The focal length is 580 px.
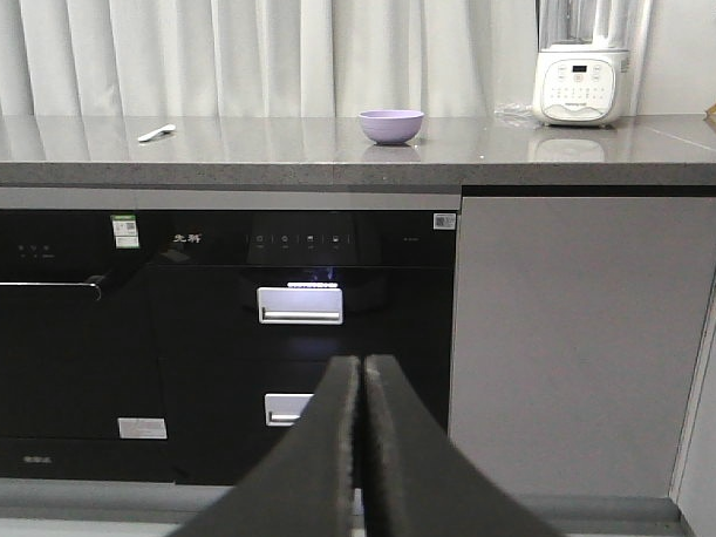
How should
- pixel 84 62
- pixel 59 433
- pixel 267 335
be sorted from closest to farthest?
pixel 267 335, pixel 59 433, pixel 84 62

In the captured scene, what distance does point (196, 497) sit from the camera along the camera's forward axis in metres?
1.316

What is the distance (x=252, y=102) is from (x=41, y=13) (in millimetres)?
600

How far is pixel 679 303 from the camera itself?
1.050 m

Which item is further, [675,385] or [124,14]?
[124,14]

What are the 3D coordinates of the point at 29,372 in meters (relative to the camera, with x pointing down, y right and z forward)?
(0.211, -0.667, 1.202)

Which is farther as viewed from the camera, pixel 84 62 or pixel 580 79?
pixel 84 62

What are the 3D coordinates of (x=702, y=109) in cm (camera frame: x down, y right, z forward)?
(-41.0, 88.6, 148.7)

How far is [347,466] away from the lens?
79 millimetres

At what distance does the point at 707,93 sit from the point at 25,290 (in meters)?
1.641

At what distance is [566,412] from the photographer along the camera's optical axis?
3.830 ft

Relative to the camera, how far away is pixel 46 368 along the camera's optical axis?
3.928 ft

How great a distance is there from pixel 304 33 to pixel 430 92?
14.60 inches

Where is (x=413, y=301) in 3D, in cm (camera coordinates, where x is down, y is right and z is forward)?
(6.4, 10.5, 110.5)

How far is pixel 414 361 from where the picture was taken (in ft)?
3.780

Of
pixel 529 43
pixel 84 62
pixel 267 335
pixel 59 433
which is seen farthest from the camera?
pixel 84 62

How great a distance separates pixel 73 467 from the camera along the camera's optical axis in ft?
4.247

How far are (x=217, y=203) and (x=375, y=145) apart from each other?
33.1 centimetres

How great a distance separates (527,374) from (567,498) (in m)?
0.323

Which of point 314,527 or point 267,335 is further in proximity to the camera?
point 267,335

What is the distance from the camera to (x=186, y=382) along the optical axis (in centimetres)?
120.1

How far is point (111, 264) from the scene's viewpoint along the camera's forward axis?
110.9 cm

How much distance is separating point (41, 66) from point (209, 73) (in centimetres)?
46.6
